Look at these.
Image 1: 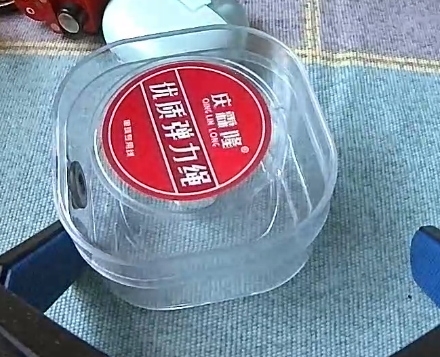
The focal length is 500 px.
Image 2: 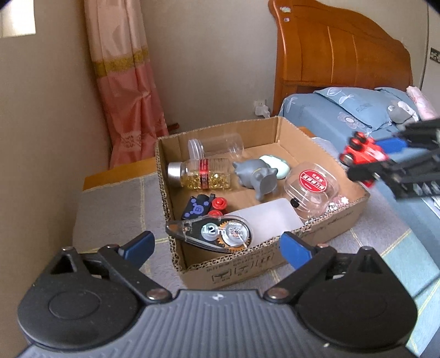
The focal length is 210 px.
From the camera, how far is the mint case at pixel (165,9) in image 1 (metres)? 0.175 m.
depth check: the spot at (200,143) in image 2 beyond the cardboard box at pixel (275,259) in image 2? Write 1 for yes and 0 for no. 1
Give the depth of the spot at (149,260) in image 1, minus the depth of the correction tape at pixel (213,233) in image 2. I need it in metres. -0.076 m.
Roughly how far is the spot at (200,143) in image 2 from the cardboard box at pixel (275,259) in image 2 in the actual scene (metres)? 0.214 m.
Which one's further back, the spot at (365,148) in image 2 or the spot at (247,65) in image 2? The spot at (247,65) in image 2.
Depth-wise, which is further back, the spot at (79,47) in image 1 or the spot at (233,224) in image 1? The spot at (79,47) in image 1.
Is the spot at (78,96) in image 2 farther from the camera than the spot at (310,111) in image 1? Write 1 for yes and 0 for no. 1
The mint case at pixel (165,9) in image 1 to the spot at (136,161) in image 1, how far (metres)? 0.078 m.
